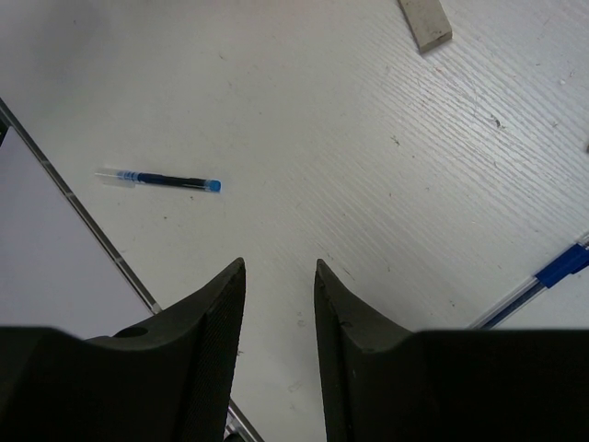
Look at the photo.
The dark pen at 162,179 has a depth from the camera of 32.6 centimeters.
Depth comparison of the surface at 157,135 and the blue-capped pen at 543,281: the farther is the surface at 157,135.
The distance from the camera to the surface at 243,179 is 29.5 centimeters.
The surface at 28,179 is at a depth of 40.3 centimeters.
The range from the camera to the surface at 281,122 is 27.9 centimeters.
